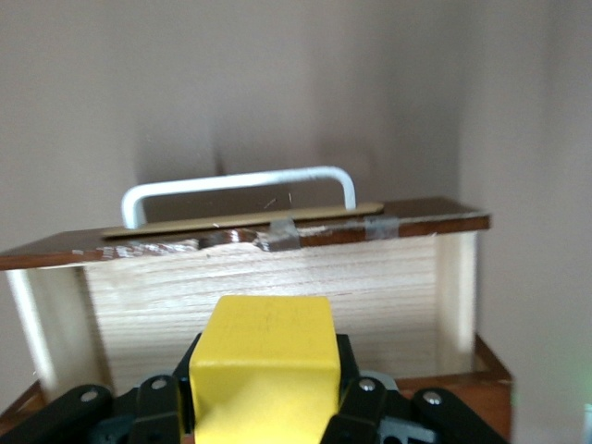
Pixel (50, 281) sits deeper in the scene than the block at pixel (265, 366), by 153mm.
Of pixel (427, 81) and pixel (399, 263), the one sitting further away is pixel (427, 81).
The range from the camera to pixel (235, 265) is 302mm.
